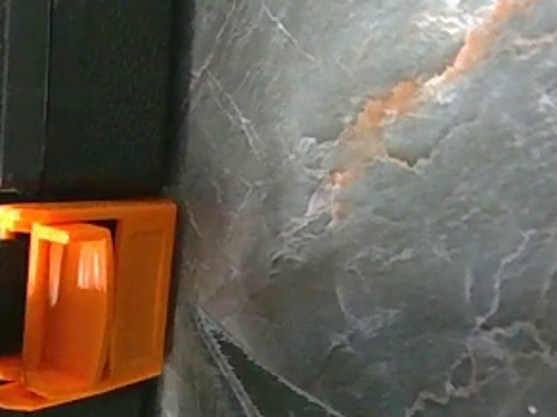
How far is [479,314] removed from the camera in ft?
0.380

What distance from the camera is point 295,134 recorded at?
145 mm

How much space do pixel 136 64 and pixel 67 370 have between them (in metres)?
0.062

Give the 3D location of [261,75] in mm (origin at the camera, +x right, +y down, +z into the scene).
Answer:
(-4, -24, 153)

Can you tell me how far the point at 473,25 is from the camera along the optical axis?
0.388 feet

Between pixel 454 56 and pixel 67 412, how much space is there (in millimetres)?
101

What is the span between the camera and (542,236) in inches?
4.30

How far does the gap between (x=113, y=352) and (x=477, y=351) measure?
0.235 feet

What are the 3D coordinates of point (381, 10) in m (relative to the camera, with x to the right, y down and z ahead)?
(0.015, -0.030, 0.131)

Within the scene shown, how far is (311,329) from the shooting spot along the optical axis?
0.141m

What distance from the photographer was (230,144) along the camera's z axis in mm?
160

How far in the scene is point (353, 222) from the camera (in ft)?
0.440

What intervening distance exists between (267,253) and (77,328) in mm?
39

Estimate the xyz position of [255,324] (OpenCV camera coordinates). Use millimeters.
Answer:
(-5, 21, 153)

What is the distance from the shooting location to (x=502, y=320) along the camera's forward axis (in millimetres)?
113

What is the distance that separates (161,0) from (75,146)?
0.035 meters

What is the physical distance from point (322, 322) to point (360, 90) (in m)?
0.037

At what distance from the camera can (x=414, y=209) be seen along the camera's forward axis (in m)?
0.125
